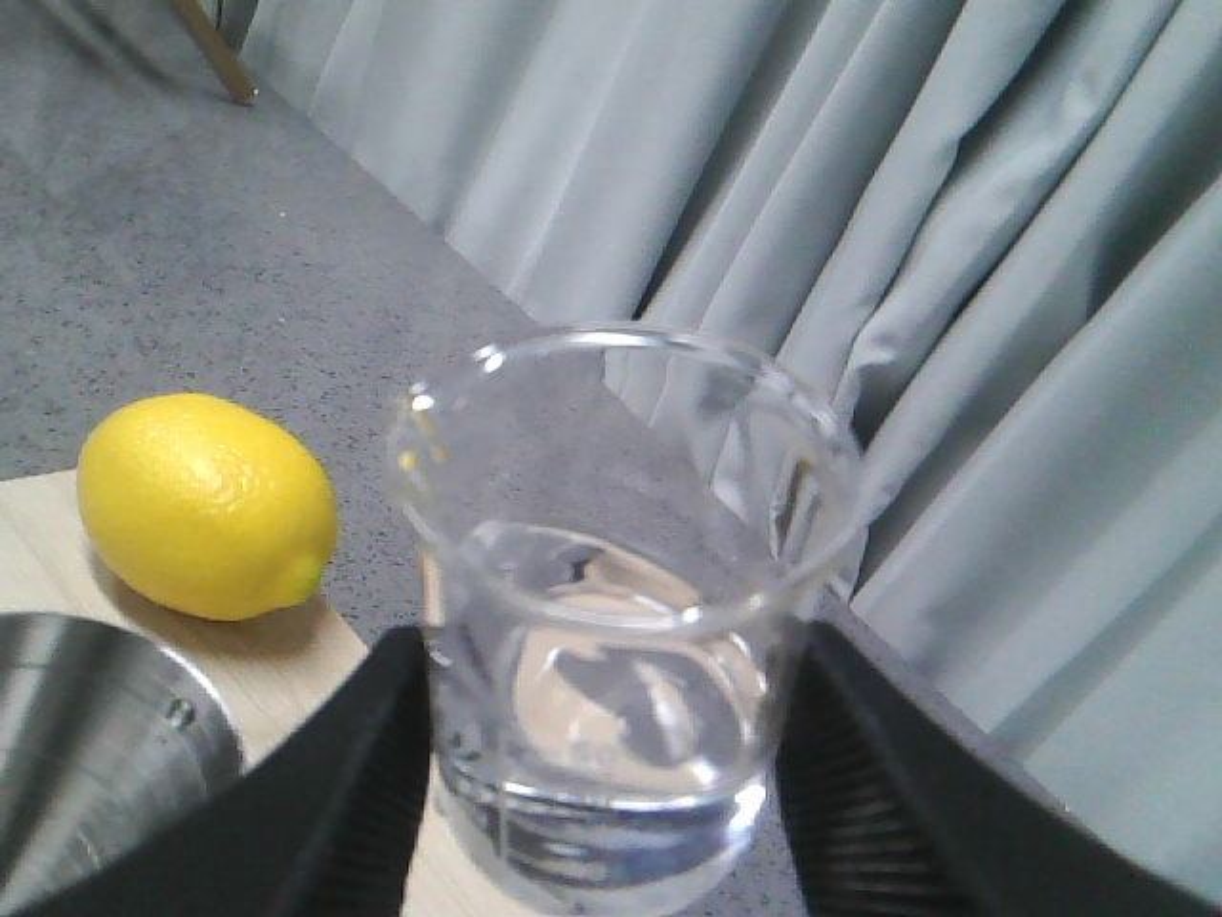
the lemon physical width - 8.1 cm
